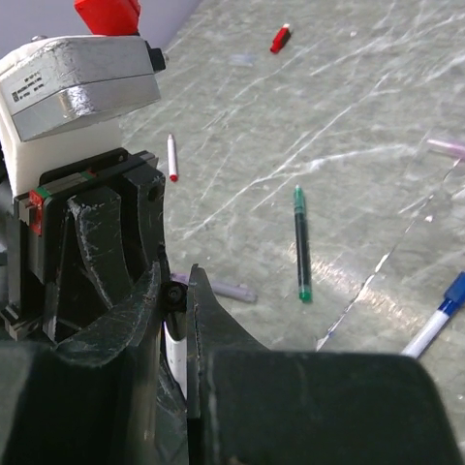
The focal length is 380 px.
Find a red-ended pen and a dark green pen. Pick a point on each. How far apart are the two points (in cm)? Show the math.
Red-ended pen: pixel (283, 36), depth: about 49.0 cm
Dark green pen: pixel (302, 247), depth: about 35.5 cm
Offset across the image: about 26.8 cm
Depth offset = 49.0 - 35.5 = 13.5 cm
Distance = sqrt(offset across the image^2 + depth offset^2) = sqrt(26.8^2 + 13.5^2) = 30.0 cm
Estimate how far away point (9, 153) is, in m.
0.14
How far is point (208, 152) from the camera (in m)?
0.49
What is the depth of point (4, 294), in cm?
36.7
